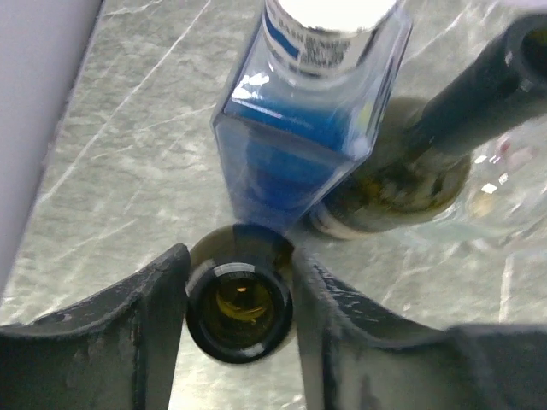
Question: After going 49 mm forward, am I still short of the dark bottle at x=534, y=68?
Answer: Nope.

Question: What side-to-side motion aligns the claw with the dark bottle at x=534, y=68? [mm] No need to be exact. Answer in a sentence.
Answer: In the left-right direction, the dark bottle at x=534, y=68 is displaced from the claw by 91 mm right.

